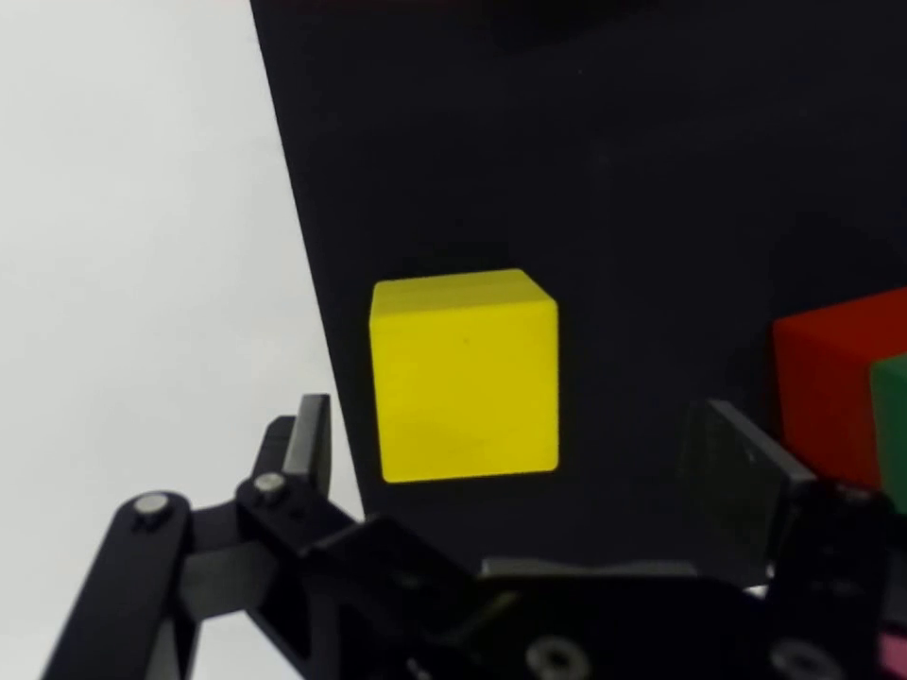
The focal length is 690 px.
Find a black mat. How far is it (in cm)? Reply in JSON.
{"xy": [634, 169], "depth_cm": 22.3}
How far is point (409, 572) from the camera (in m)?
0.092
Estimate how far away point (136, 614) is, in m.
0.088
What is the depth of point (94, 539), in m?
0.267
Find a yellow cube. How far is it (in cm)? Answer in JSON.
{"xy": [467, 393], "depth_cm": 19.0}
